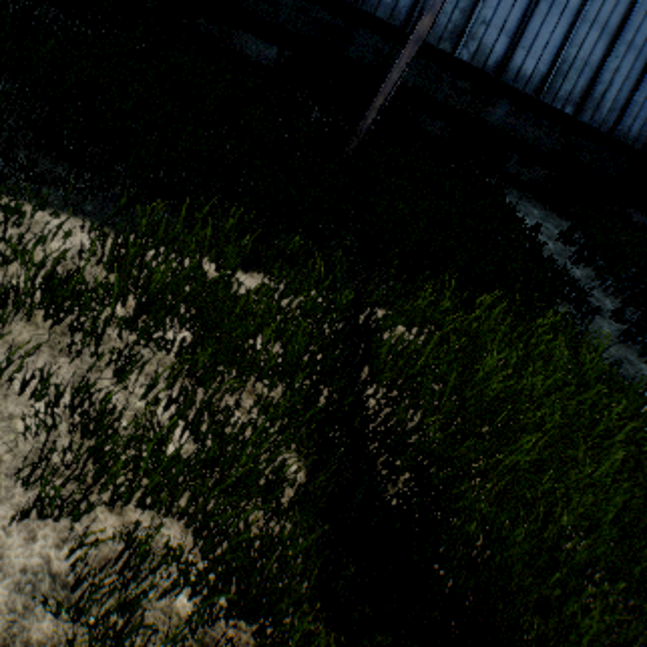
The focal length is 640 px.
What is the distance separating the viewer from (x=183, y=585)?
389 centimetres

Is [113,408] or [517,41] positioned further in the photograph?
[517,41]

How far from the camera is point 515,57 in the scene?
15847 mm

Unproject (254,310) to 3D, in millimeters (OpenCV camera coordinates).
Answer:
(-631, -151, 5712)

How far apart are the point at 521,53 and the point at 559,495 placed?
13.4m

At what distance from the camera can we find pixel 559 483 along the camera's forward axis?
628cm

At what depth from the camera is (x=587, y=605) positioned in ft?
17.0

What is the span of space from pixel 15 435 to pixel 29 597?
986 millimetres

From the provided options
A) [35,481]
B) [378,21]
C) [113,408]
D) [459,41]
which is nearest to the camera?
[35,481]

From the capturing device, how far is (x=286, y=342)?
6.06 metres

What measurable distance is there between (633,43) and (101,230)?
54.9 feet

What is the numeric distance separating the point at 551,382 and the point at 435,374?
2.19m

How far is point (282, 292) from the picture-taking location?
6564 millimetres

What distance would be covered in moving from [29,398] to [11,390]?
137mm

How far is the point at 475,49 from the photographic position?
50.4 ft

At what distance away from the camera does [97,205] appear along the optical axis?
6324mm

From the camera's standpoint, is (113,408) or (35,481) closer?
(35,481)

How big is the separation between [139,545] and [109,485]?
0.38 m

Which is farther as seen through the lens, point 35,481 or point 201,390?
point 201,390

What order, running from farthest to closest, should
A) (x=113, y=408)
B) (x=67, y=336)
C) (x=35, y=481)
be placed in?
(x=67, y=336) → (x=113, y=408) → (x=35, y=481)

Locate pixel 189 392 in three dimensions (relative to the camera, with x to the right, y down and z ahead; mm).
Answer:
(-1047, 494, 5059)

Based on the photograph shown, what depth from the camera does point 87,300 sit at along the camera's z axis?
470 cm

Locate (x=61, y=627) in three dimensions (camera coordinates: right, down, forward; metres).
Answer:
(-1.31, 1.45, 3.40)
